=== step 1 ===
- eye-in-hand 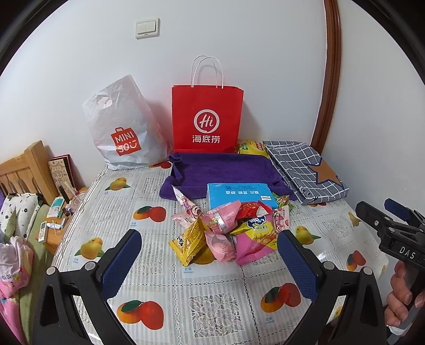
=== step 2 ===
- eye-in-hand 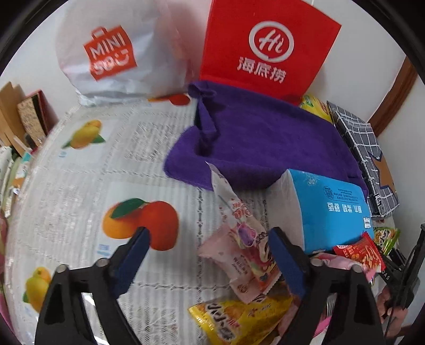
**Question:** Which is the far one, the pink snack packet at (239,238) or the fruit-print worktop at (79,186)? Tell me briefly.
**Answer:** Probably the fruit-print worktop.

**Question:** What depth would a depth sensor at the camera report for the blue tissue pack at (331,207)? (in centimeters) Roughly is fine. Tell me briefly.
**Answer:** 13 cm.

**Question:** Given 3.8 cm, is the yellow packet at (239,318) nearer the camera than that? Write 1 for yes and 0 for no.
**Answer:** 0

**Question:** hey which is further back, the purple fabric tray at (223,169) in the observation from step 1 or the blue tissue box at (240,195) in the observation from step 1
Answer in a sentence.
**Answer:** I'd go with the purple fabric tray.

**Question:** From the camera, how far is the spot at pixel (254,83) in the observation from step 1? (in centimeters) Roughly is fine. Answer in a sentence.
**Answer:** I'd estimate 54 cm.

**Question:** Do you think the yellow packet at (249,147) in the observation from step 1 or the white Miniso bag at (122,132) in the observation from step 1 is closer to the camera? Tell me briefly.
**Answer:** The white Miniso bag, by the look of it.

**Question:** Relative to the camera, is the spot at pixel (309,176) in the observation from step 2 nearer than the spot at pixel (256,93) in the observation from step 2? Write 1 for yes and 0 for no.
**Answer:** 1

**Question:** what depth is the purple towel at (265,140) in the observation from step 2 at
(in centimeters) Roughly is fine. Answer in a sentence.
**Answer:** I'd estimate 25 cm.

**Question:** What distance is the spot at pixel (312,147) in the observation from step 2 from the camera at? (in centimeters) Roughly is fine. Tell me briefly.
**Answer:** 27 cm or so.

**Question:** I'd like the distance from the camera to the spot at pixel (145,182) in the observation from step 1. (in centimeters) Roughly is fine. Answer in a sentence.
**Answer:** I'd say 48 cm.

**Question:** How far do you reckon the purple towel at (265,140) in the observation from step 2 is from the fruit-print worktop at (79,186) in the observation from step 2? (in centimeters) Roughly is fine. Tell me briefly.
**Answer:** approx 28 cm

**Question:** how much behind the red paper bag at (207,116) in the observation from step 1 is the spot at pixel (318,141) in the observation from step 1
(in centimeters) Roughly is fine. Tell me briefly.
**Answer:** 18 cm behind.

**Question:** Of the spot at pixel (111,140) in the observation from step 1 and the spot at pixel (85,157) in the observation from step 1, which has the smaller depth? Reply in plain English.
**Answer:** The spot at pixel (111,140) in the observation from step 1, by the look of it.

